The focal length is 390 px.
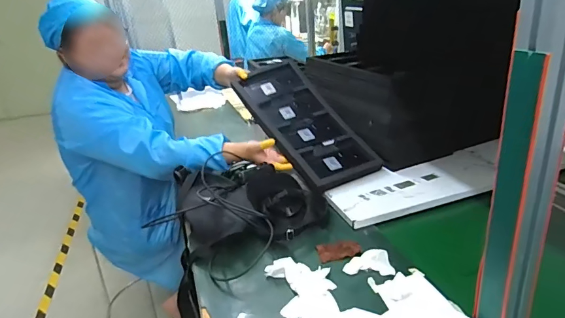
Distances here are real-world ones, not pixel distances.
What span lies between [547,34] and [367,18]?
3.711ft

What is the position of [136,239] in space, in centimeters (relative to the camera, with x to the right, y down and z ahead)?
(-51.0, 28.0, 138.9)

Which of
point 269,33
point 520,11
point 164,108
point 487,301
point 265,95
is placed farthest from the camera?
point 269,33

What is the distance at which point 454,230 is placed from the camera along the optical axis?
865mm

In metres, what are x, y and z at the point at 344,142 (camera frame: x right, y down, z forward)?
(0.176, -0.048, 1.093)

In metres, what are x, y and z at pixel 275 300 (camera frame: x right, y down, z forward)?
(-0.012, 0.249, 0.695)

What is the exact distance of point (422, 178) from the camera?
1.00 meters

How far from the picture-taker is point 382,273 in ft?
2.32

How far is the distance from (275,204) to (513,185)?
560 millimetres

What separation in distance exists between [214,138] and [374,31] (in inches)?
27.67

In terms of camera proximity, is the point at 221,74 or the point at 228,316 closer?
the point at 228,316

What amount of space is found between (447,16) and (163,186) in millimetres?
1071

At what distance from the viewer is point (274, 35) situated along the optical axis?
8.492 feet

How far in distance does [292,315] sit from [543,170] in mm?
431

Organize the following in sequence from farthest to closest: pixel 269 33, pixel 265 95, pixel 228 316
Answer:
1. pixel 269 33
2. pixel 265 95
3. pixel 228 316

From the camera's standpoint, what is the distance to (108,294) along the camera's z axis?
6.018 ft

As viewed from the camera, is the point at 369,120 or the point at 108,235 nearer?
the point at 369,120

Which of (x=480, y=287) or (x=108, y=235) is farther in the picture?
(x=108, y=235)

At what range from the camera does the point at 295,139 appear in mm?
1094

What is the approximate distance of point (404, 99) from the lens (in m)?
1.23

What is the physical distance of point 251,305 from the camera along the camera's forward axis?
2.261ft

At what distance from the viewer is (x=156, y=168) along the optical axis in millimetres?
1141

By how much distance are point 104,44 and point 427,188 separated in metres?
1.00
